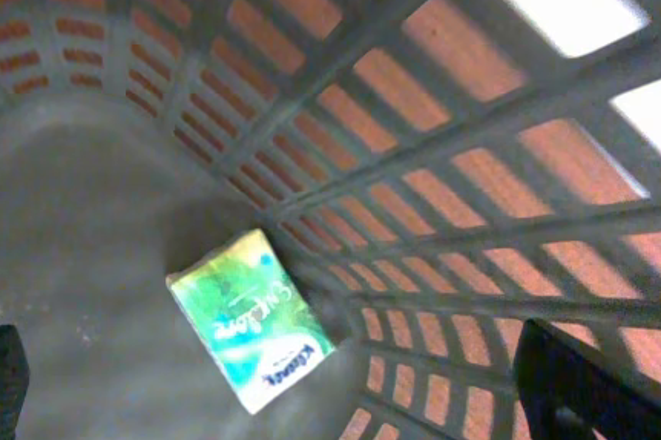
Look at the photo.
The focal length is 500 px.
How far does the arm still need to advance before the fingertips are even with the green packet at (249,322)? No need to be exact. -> Approximately 11 centimetres.
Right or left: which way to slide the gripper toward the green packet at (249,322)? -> Left, no doubt.
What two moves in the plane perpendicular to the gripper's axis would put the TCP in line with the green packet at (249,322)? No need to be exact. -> It's 1 centimetre to the left and 10 centimetres down in the gripper's frame.
